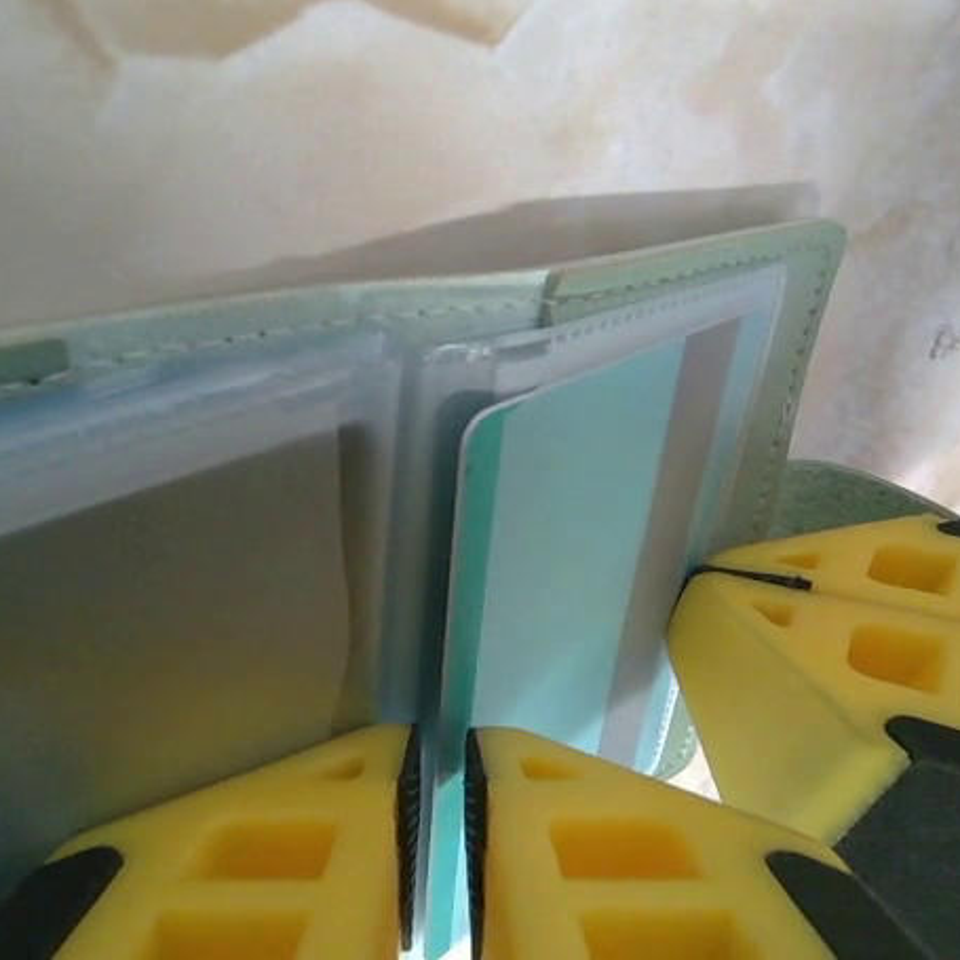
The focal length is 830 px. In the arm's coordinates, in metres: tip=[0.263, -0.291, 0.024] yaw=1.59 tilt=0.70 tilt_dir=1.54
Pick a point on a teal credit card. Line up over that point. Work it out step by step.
Teal credit card: at (566, 560)
Spot straight below the gripper: (425, 748)
Gap right in the picture ≈ 0.024 m
Gap up in the picture ≈ 0.015 m
Picture right, in the arm's axes = (cos(yaw), sin(yaw)) = (cos(1.59), sin(1.59)) = (-0.019, 1.000)
Picture up, in the arm's axes = (-sin(yaw), cos(yaw)) = (-1.000, -0.019)
Move = gap right * picture right + gap up * picture up = 0.024 * (-0.019, 1.000) + 0.015 * (-1.000, -0.019) = (-0.015, 0.024) m
Goal = tip + move = (0.263, -0.291) + (-0.015, 0.024) = (0.248, -0.267) m
Length of the move = sqrt((-0.015)^2 + 0.024^2) = 0.028 m
Lined up before moving (within 0.02 m)? 0.028 >= 0.02, so no
